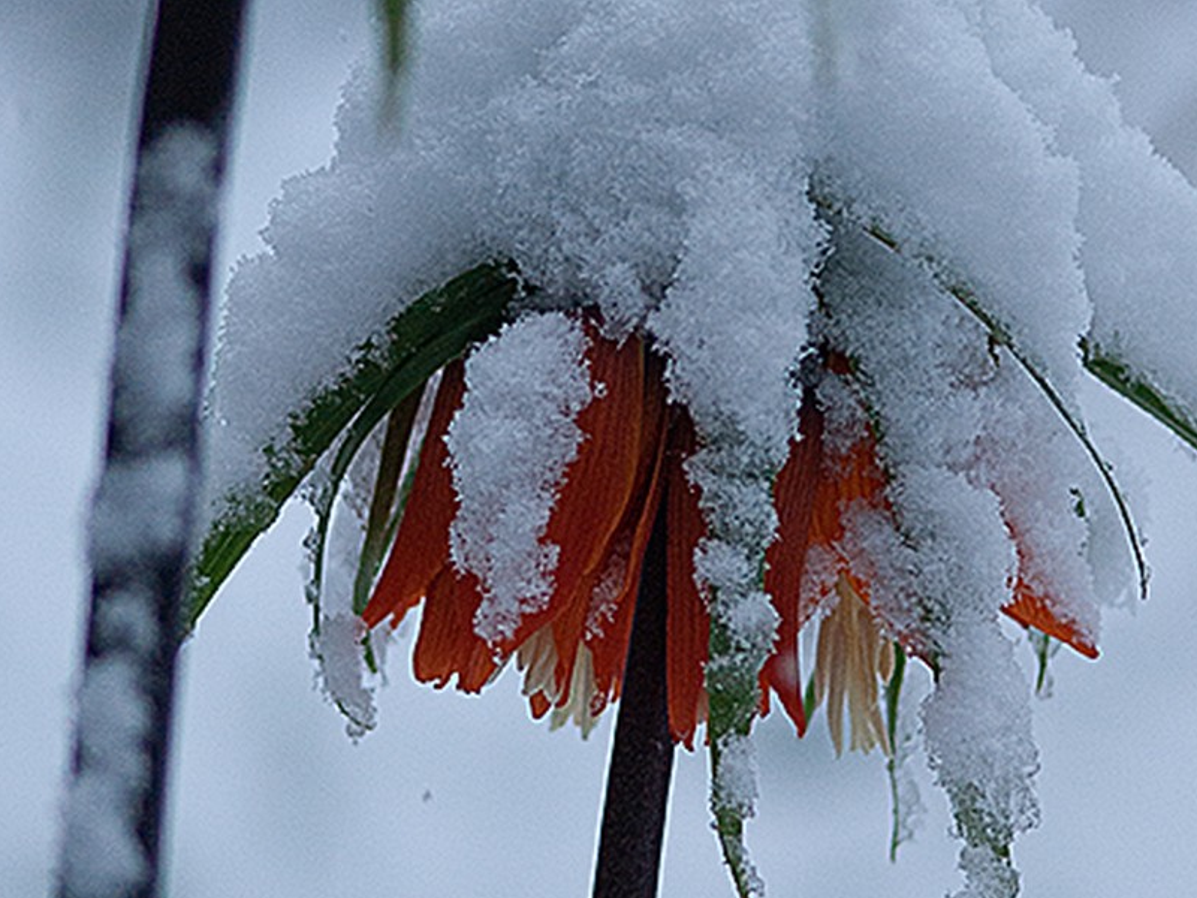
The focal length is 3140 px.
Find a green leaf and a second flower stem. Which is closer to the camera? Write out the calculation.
Green leaf: pixel (1025, 370), depth: about 58.3 cm
Second flower stem: pixel (157, 470), depth: about 40.8 cm
Compare the depths: 40.8 < 58.3
Closer: second flower stem
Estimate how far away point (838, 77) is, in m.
0.567
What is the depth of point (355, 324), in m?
0.570
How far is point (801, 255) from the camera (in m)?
0.561
